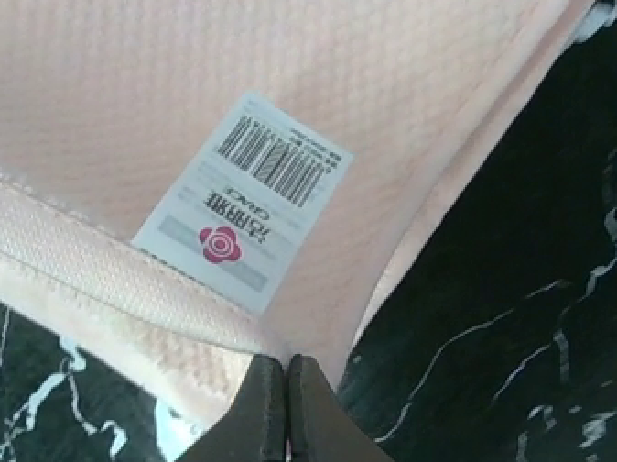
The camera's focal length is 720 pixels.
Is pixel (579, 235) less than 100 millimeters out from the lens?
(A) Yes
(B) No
(B)
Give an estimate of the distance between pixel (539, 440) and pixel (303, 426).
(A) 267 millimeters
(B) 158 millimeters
(B)
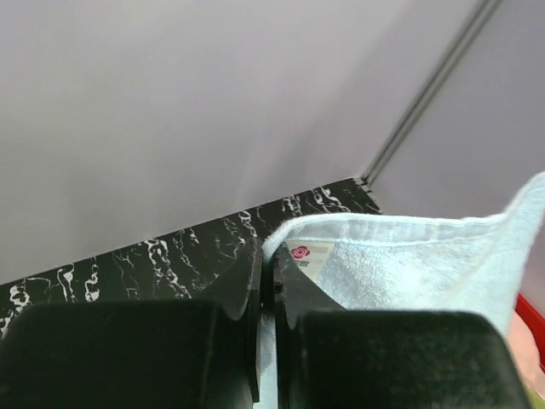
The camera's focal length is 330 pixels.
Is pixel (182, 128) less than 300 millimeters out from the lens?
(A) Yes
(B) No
(B)
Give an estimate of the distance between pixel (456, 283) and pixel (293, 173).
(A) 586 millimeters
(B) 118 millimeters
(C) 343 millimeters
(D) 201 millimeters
(A)
